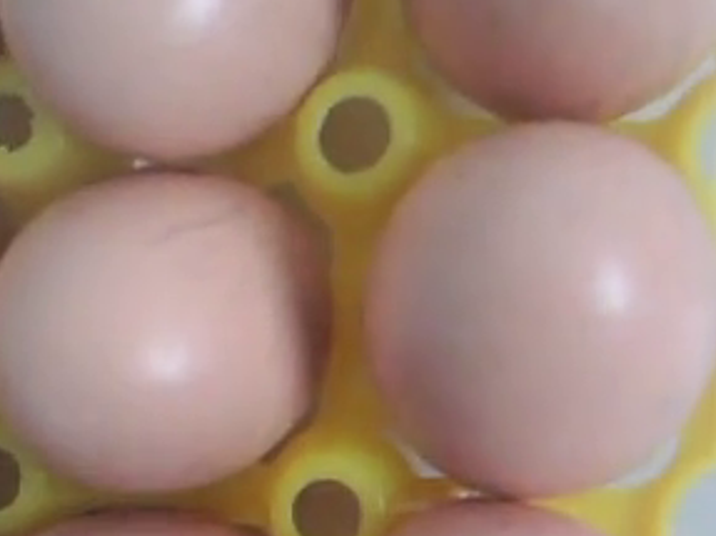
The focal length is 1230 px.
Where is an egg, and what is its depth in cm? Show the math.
Pixel: (547, 287)
Opposite edges: (545, 125), (545, 494)
Size in the image = 494 - 125 = 369 px
Physical size ≈ 4.3 cm
Depth = focal length × physical size / size in the image = 1230 × 4.3 / 369 = 14.3 cm
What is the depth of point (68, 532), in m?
0.16
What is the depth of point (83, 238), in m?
0.15
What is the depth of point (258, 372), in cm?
15.7
